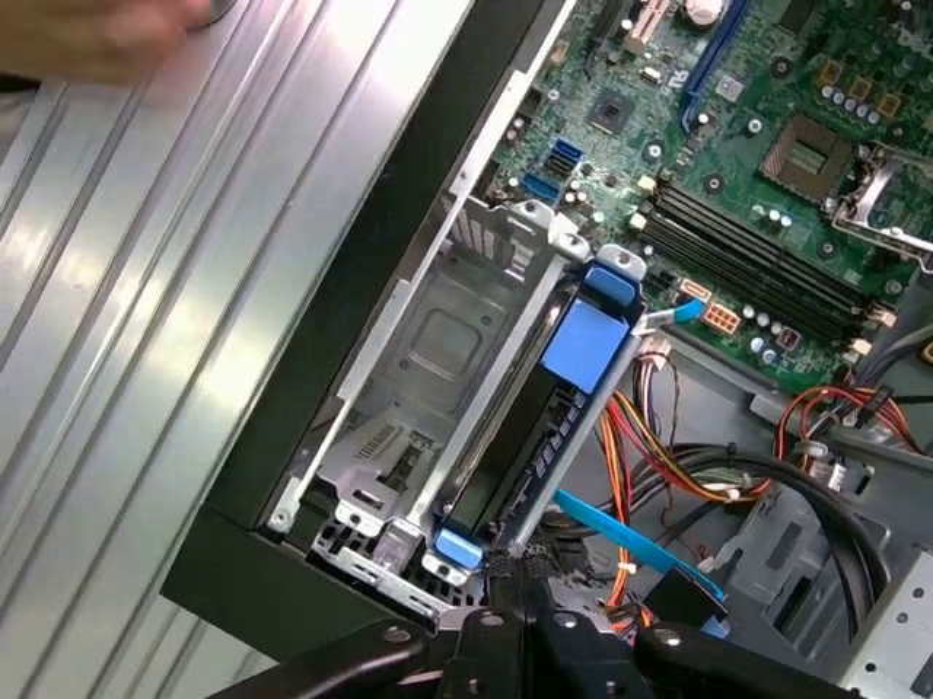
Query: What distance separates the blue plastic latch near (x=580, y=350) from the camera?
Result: 7.8 inches
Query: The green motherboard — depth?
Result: 12.9 inches
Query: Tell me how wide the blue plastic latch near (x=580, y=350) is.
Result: 0.9 inches
